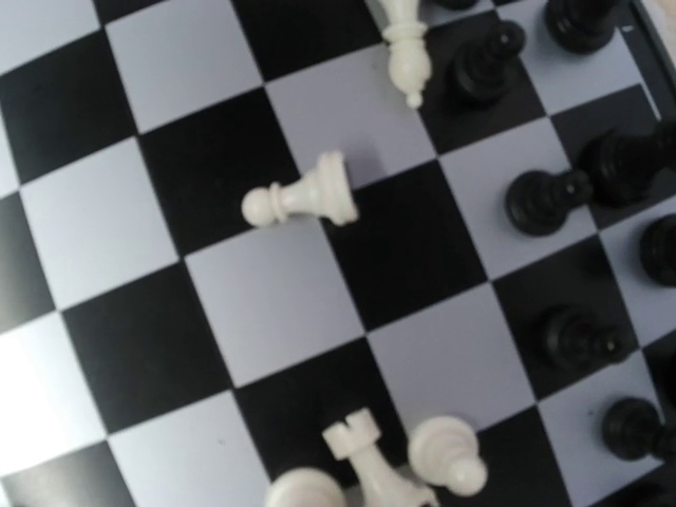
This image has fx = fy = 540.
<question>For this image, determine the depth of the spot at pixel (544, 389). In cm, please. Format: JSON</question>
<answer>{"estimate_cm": 12.2}</answer>
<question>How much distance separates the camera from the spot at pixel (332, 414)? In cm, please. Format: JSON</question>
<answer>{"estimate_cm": 11.9}</answer>
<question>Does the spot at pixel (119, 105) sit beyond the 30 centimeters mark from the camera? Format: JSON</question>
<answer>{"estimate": false}</answer>
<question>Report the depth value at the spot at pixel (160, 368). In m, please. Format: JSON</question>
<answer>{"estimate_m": 0.118}</answer>
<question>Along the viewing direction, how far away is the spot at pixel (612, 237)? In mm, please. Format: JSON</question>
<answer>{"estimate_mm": 126}</answer>
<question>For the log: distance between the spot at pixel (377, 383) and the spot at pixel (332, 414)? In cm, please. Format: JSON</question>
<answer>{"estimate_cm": 1.2}</answer>
